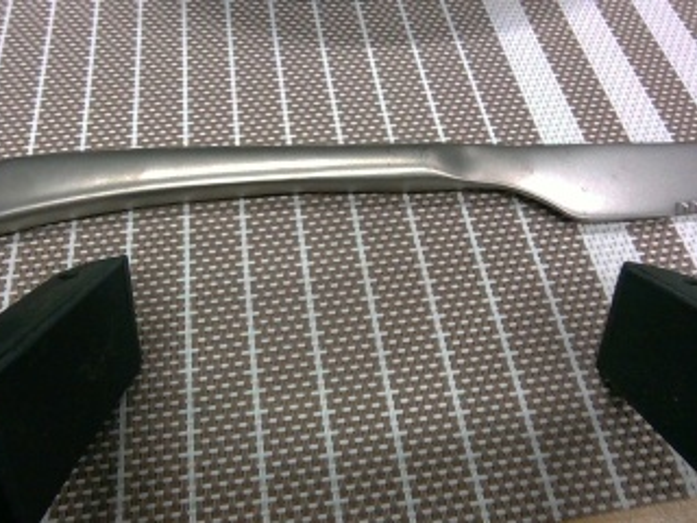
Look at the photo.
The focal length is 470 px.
- how much further back is pixel column 399, row 27 compared to pixel column 118, row 382
I need it in centimeters. Roughly is fine.
- About 6 cm.
- Tell me how far into the scene pixel column 587, row 118 sits, measured from the camera. I need it in centimeters. Roughly is fine.
- About 13 cm.
- Say whether pixel column 549, row 242 is located less than 20 cm from the camera that shot this. Return a boolean.
- True
- Could you estimate how far pixel column 515, row 186 is from the camera (centimeters)? Roughly is fine.
- About 11 cm.
- How much distance separates the camera from pixel column 216, row 131 (centimeters)? Roughly is fine.
- About 12 cm.
- how far is it pixel column 428, row 94 to pixel column 515, row 186
I need it in centimeters. Roughly is fine.
- About 4 cm.
- Distance of pixel column 428, row 94 from the lens (centimeters)? Roughly is fine.
- About 13 cm.
